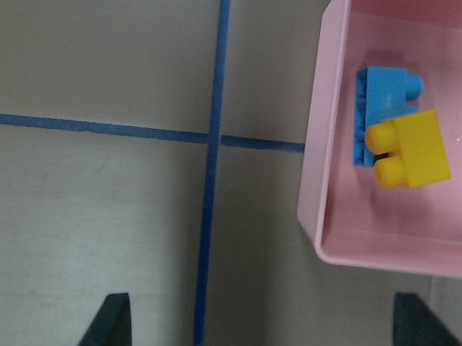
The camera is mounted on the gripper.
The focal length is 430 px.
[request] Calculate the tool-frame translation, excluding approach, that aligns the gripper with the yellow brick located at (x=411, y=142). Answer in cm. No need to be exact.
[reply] right 14 cm; up 4 cm
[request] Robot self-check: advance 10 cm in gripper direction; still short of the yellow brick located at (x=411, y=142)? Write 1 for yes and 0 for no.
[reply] 1
